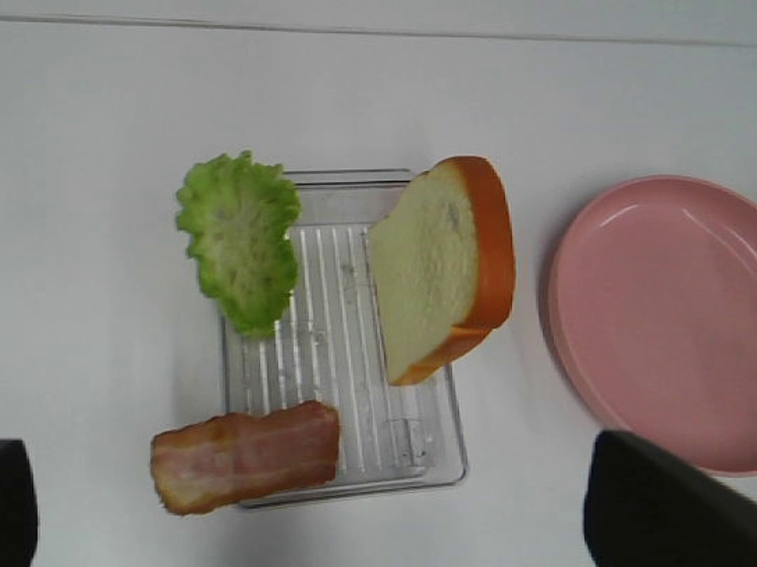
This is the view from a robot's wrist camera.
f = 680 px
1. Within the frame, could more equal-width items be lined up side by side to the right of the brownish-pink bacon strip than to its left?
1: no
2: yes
2
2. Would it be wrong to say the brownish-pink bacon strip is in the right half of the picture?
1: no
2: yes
2
